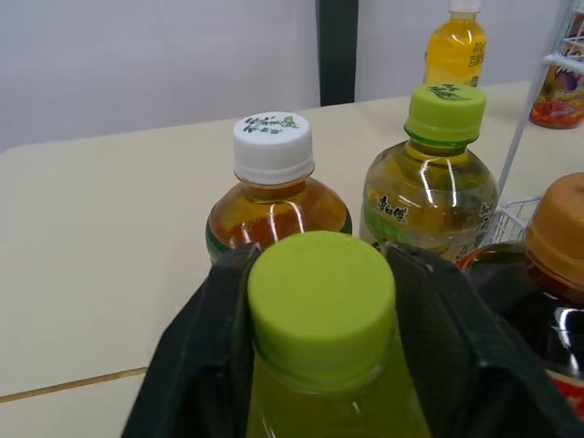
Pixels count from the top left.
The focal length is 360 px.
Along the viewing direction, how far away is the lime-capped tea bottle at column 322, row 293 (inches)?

Relative to the camera, the lime-capped tea bottle at column 322, row 293 sits at a depth of 2.9 in.

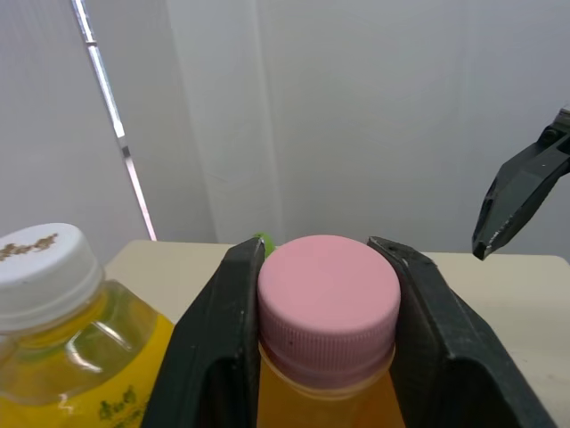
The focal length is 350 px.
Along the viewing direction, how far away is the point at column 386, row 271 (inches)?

Relative to the camera, the point at column 386, row 271 sits at a depth of 3.0 in.

